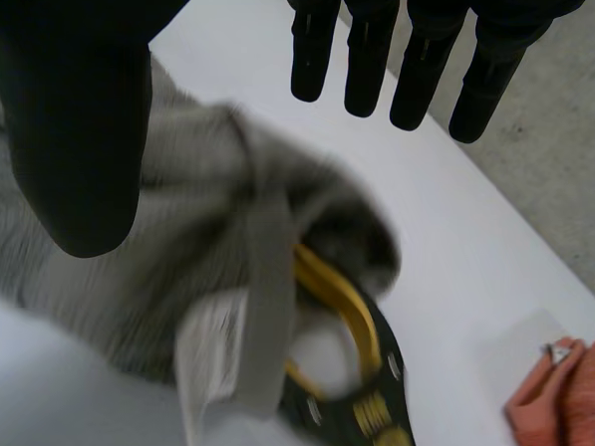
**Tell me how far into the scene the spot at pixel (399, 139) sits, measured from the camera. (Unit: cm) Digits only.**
48

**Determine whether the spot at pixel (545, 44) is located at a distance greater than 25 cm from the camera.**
Yes.

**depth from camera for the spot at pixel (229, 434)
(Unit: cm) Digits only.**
17

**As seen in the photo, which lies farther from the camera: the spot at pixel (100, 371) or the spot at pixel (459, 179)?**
spot at pixel (459, 179)

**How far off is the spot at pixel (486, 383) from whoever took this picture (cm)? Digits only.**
28

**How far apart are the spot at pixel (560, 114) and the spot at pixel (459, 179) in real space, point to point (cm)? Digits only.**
16

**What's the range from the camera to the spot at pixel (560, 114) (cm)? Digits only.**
52

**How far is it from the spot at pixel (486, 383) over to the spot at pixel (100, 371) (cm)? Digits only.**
26

